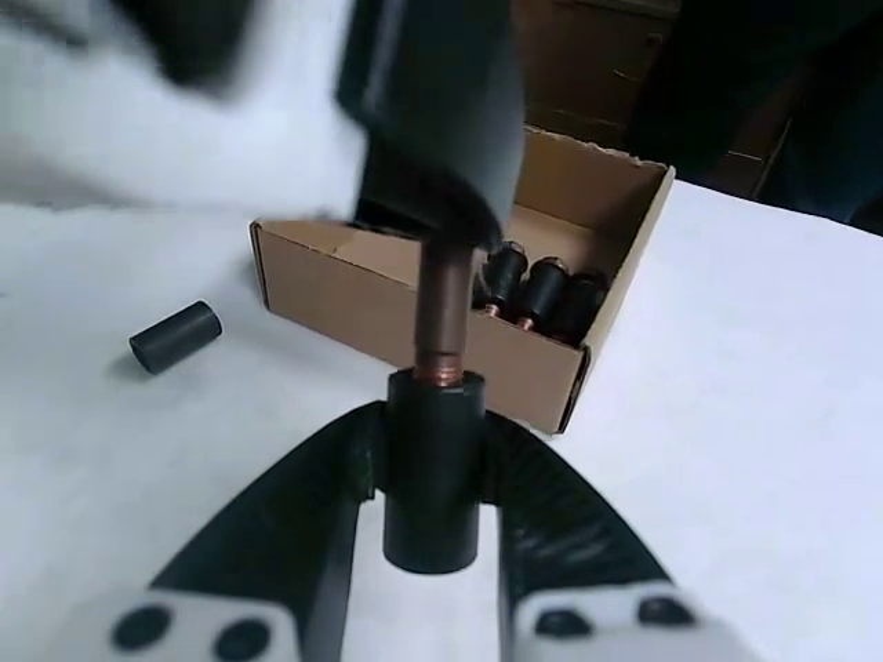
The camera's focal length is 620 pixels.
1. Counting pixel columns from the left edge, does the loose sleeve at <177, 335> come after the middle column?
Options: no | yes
no
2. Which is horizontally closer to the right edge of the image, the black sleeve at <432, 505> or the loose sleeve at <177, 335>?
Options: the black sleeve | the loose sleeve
the black sleeve
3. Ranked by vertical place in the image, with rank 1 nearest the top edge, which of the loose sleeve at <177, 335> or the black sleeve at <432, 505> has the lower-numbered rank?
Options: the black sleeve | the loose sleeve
the loose sleeve
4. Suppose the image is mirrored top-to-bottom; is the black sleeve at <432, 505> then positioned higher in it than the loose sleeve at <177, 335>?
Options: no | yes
yes
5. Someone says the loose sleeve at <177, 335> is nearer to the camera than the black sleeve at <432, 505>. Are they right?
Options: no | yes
no
